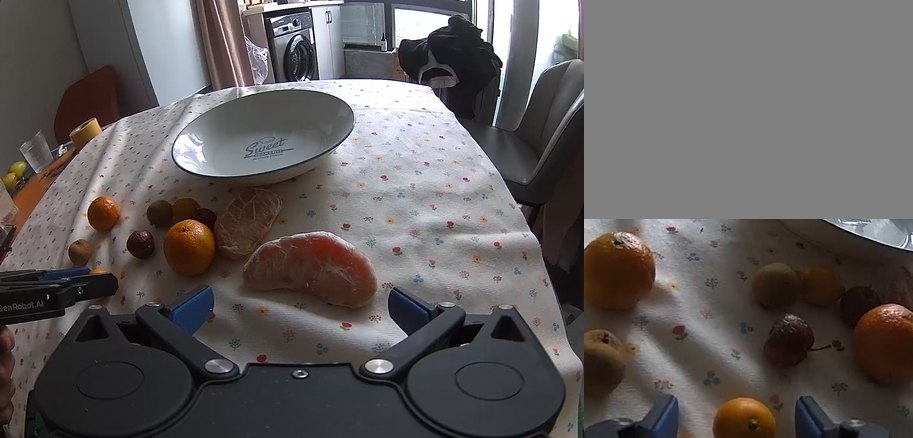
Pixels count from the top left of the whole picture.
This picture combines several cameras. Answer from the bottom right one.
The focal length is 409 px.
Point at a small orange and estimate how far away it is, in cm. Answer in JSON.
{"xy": [744, 428], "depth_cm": 14.3}
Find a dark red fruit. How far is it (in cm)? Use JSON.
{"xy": [788, 340], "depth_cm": 18.0}
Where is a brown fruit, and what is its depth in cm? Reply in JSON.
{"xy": [596, 362], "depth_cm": 14.6}
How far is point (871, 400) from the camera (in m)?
0.187
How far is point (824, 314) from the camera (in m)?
0.220
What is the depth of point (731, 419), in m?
0.145
